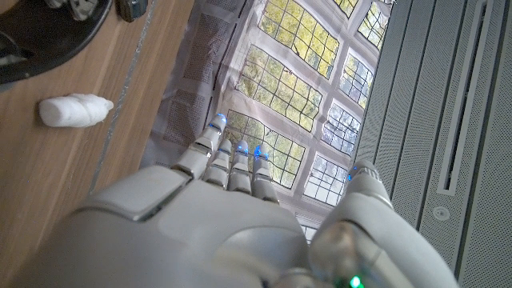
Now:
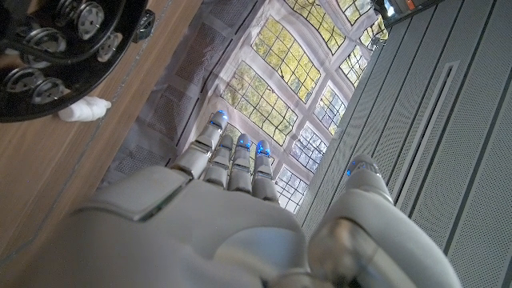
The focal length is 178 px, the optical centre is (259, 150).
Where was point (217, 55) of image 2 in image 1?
[223, 45]
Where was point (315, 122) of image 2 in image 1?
[342, 97]
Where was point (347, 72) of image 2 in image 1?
[367, 34]
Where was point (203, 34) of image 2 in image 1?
[205, 25]
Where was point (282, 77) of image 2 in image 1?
[297, 54]
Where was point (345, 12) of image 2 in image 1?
out of view
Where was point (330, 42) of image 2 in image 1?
[342, 4]
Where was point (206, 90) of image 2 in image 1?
[218, 85]
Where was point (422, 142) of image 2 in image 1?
[467, 96]
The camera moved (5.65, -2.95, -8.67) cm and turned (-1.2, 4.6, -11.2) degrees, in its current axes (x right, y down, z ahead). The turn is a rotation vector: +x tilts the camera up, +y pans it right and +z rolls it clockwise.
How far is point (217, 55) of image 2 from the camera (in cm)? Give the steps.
In image 1: (223, 45)
Lens distortion: small, but non-square pixels can throw off triangulation
Estimated depth ~ 65.5 cm
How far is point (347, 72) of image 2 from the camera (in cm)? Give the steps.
In image 1: (367, 34)
Lens distortion: small, but non-square pixels can throw off triangulation
Estimated depth ~ 94.9 cm
